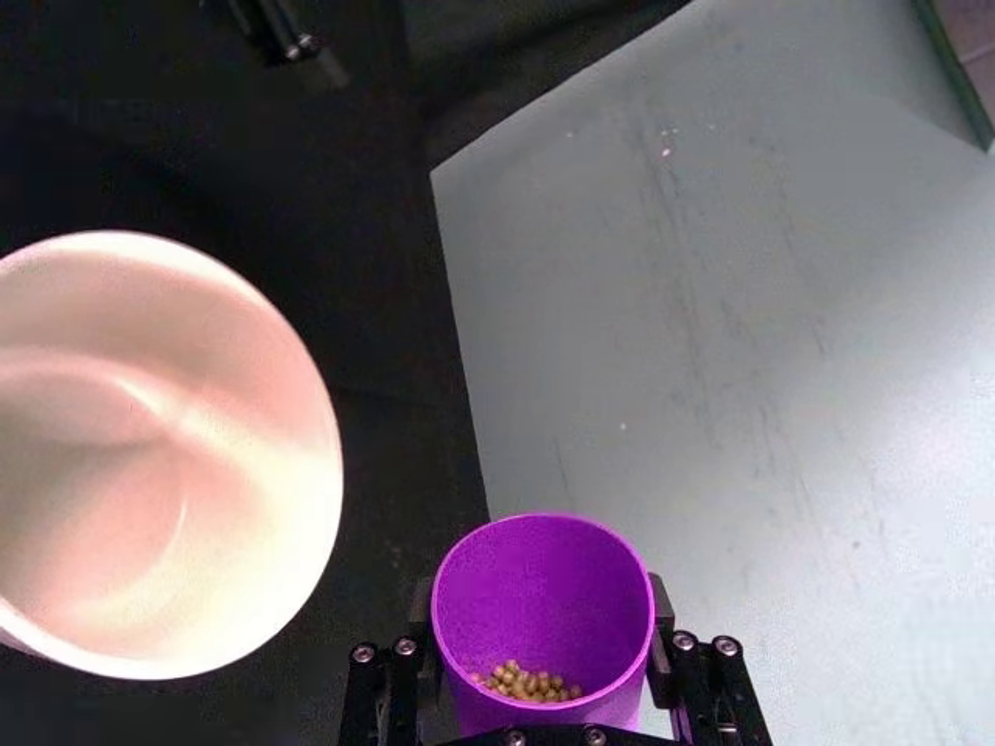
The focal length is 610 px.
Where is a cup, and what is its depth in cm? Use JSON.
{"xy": [171, 451], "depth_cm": 24.6}
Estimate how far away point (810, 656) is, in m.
0.617
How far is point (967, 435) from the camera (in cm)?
58.2
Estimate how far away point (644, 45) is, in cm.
80.2
